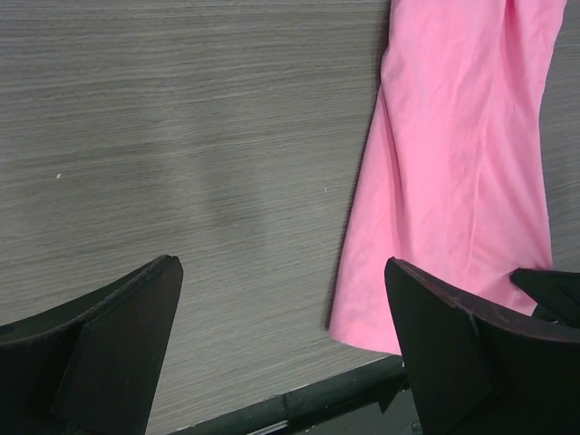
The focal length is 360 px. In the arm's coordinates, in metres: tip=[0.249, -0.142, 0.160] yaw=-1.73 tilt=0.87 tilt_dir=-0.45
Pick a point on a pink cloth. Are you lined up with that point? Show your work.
Pink cloth: pixel (449, 199)
Going straight down, the gripper lands at: (226, 231)
Error right in the image ≈ 0.206 m
Error up in the image ≈ 0.026 m
Image right, in the arm's axes = (cos(yaw), sin(yaw)) = (cos(-1.73), sin(-1.73)) = (-0.159, -0.987)
Image up, in the arm's axes = (-sin(yaw), cos(yaw)) = (0.987, -0.159)
Move = error right · image right + error up · image up = 0.206 · (-0.159, -0.987) + 0.026 · (0.987, -0.159) = (-0.007, -0.207) m
New position = tip + move = (0.249, -0.142) + (-0.007, -0.207) = (0.242, -0.349) m
Length of the move = √((-0.007)² + (-0.207)²) = 0.207 m
Lined up (within 0.02 m)? 0.207 ≥ 0.02, so no
